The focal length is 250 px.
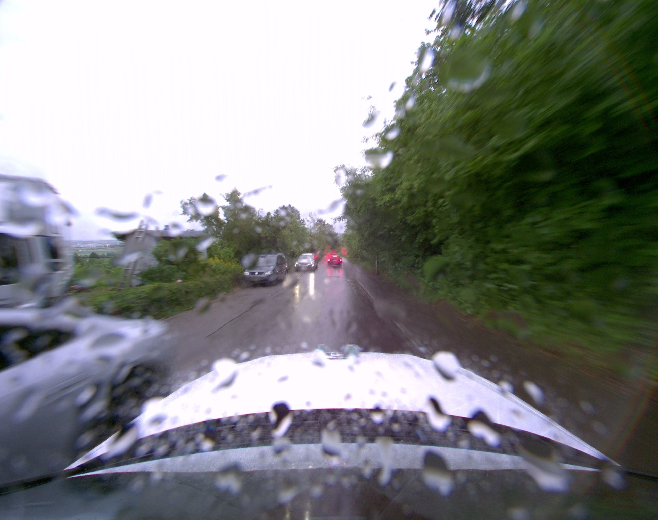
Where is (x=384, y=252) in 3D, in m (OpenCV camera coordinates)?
(2.65, -0.33, 12.74)

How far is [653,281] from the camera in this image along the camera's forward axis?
8.35ft

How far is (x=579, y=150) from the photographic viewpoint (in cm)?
275

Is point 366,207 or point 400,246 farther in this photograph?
point 400,246

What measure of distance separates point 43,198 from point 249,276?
801cm

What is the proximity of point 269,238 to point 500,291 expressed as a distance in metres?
14.2

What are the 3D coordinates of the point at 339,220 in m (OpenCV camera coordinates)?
(0.26, -1.74, 11.25)

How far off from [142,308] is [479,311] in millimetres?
5739

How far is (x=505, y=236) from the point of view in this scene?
183 inches

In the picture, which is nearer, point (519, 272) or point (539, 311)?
point (539, 311)

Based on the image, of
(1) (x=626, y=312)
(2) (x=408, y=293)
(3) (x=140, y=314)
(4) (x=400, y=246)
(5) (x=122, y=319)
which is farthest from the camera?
(4) (x=400, y=246)

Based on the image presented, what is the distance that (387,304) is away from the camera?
7.01 meters

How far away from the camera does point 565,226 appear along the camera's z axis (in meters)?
3.67

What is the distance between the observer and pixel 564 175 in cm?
344

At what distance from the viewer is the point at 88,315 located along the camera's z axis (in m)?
1.90

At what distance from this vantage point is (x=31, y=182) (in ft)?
17.5

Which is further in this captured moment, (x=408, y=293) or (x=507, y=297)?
(x=408, y=293)

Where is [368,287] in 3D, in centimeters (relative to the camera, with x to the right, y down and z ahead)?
(151, 126, 1080)

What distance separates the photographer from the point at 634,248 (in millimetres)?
2696

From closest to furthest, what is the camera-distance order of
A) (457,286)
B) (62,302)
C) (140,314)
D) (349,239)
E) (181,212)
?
1. (62,302)
2. (140,314)
3. (457,286)
4. (181,212)
5. (349,239)

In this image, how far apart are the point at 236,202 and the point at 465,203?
1494 centimetres

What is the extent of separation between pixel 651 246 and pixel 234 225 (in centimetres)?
1925

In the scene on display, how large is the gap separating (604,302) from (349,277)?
1391cm
